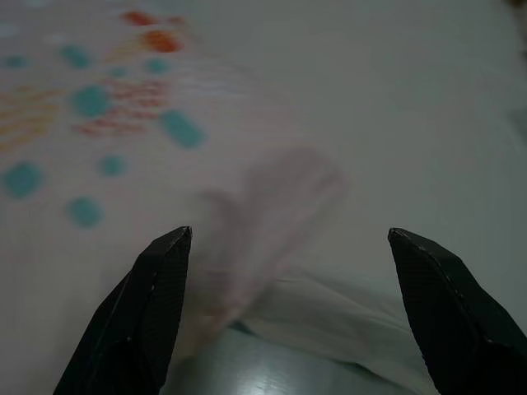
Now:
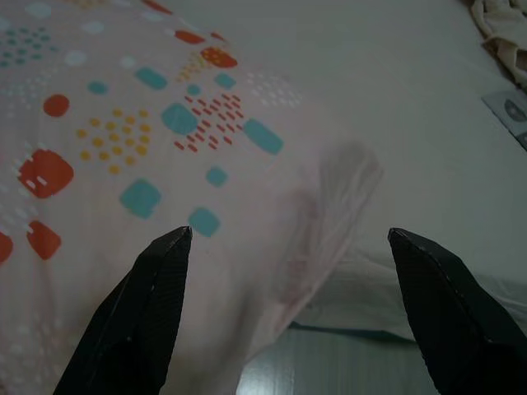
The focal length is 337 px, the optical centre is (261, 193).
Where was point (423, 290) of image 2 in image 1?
on the gripper
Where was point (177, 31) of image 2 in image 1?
[128, 13]
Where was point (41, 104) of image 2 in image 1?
out of view
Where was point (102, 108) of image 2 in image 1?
[10, 82]
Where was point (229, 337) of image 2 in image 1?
hidden
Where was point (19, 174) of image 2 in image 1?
out of view
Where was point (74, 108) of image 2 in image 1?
out of view
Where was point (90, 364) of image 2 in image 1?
on the gripper
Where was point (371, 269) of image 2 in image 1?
[319, 293]
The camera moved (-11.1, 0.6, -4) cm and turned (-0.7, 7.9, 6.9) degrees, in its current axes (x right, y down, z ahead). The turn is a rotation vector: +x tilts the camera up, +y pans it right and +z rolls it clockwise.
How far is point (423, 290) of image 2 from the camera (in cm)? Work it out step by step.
In image 1: it moves with the camera, so can't triangulate
Depth by eye ≈ 9.0 cm
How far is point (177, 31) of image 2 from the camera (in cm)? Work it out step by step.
In image 1: (128, 13)
Lens distortion: small
With the camera's turn undone = (128, 13) rotated by (0.7, -7.9, -6.9) degrees = (46, 16)
Shift in x = 46 - 177 = -131 px
Pixels from centre = 46 - 261 = -215 px
Depth = (focal length · move right - pixels from centre · move ahead) / shift = (337 · (-11.1) - (-215) · (-4)) / (-131) = (-3740.7 - 860) / (-131) = -4600.7 / (-131) = 35.1 cm
